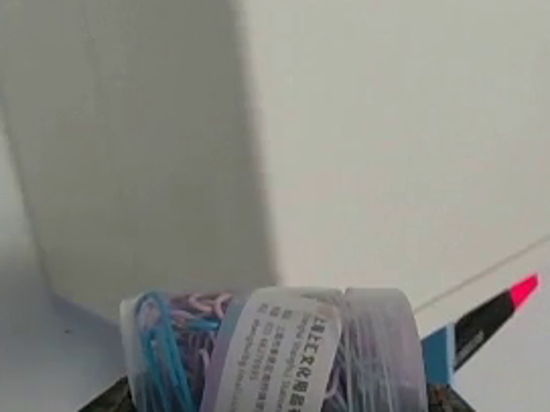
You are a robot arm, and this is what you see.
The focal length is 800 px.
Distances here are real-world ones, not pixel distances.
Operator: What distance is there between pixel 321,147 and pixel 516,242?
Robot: 10.5 cm
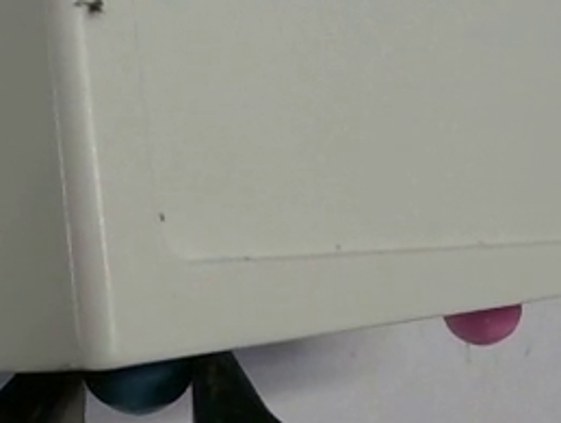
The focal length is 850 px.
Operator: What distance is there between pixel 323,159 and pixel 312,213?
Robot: 0.8 cm
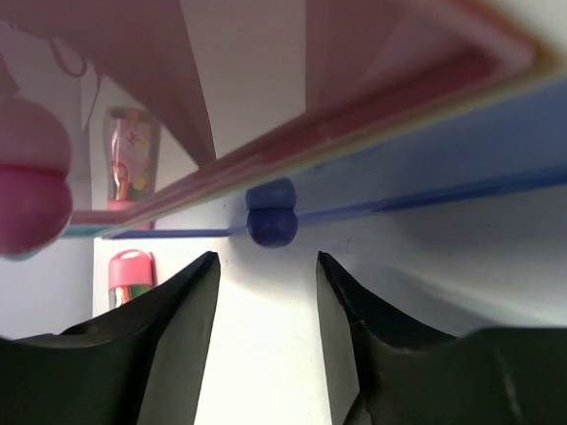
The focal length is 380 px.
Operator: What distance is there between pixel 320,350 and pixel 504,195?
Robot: 10.7 cm
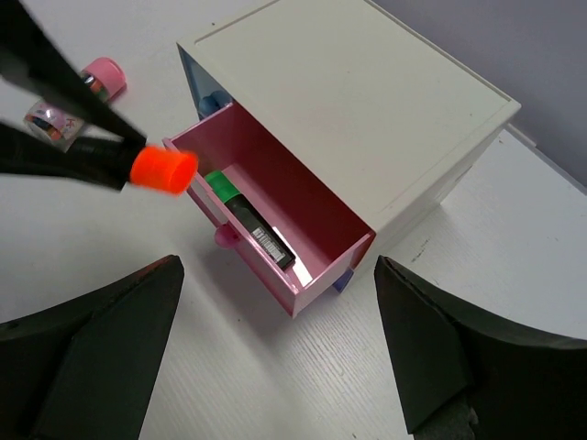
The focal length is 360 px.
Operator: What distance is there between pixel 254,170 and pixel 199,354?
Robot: 18.3 cm
